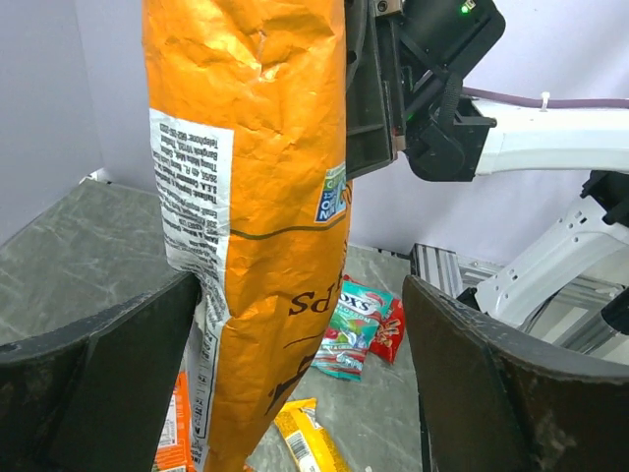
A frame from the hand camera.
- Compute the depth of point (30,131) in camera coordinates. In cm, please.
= 62.7
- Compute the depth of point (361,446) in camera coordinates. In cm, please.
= 50.9
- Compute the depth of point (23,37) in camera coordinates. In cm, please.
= 56.4
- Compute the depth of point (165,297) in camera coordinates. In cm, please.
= 12.0
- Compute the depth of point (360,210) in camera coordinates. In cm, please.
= 82.4
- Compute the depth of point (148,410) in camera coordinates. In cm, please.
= 11.2
